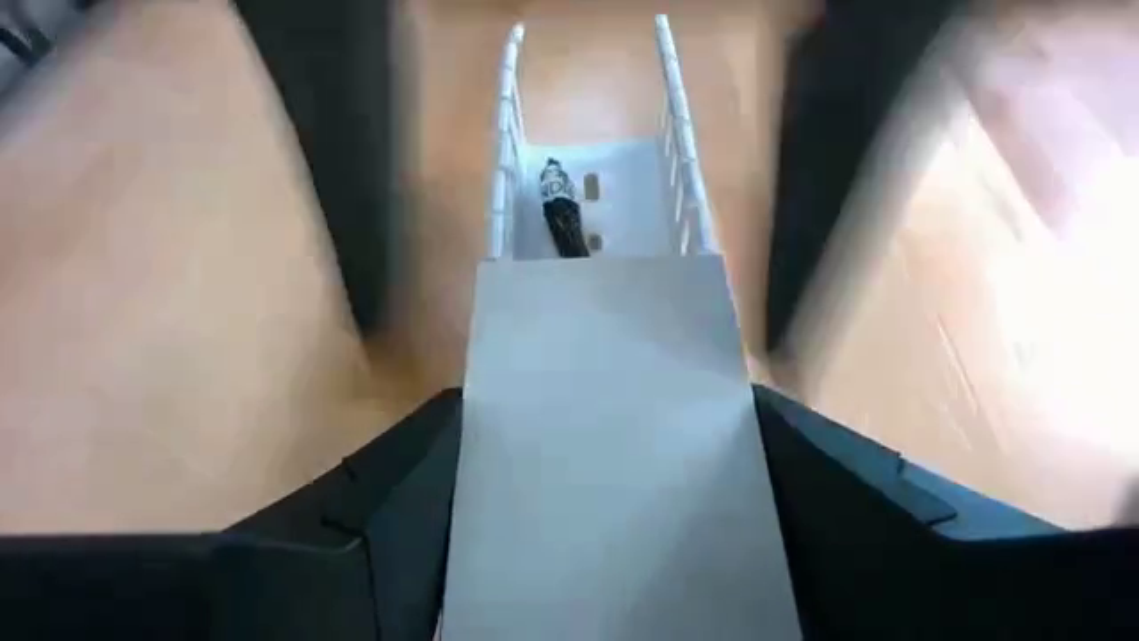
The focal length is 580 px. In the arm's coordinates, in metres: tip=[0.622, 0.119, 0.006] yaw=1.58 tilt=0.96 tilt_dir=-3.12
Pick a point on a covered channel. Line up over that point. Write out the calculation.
Covered channel: pixel (605, 410)
Spot straight below the gripper: (624, 420)
Gap right in the picture ≈ -0.004 m
Gap up in the picture ≈ -0.005 m
Picture right, in the arm's axes = (cos(yaw), sin(yaw)) = (cos(1.58), sin(1.58)) = (-0.009, 1.000)
Picture up, in the arm's axes = (-sin(yaw), cos(yaw)) = (-1.000, -0.009)
Move = gap right · picture right + gap up · picture up = -0.004 · (-0.009, 1.000) + (-0.005) · (-1.000, -0.009) = (0.005, -0.004) m
New position = tip + move = (0.622, 0.119) + (0.005, -0.004) = (0.627, 0.115) m
Distance to move = √(0.005² + (-0.004)²) = 0.006 m
Lined up already (within 0.02 m)? 0.006 < 0.02, so yes
